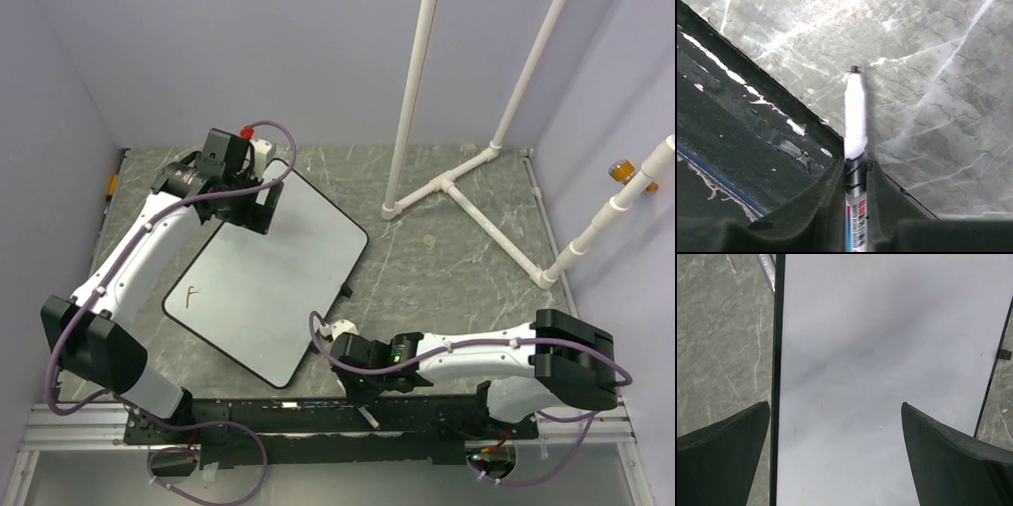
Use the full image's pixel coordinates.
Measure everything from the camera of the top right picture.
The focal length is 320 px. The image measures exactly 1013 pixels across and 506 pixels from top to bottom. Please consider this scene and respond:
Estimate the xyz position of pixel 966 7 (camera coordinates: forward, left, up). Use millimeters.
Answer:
(107, -42, 41)

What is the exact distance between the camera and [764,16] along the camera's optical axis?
13.1 centimetres

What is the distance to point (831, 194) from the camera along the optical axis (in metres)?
0.100

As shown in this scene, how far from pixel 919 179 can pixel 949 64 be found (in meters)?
0.056

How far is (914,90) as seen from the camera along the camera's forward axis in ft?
0.414

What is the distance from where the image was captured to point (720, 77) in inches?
5.91

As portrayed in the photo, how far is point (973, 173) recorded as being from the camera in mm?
135

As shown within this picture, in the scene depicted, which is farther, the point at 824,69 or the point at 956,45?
the point at 824,69

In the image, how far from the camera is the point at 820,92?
0.139m

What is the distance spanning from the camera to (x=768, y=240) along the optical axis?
1.73 inches

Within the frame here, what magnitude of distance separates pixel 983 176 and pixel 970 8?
0.071 metres

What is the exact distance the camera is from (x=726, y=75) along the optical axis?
0.149m

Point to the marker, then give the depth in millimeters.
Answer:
(854, 114), 133 millimeters

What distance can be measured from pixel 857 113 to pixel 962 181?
0.186 ft

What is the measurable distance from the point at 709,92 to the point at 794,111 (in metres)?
0.043

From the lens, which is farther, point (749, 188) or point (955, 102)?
point (749, 188)

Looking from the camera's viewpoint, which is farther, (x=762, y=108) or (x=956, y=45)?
(x=762, y=108)

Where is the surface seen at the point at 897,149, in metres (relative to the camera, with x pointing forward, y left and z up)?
(0.141, -0.024, -0.011)
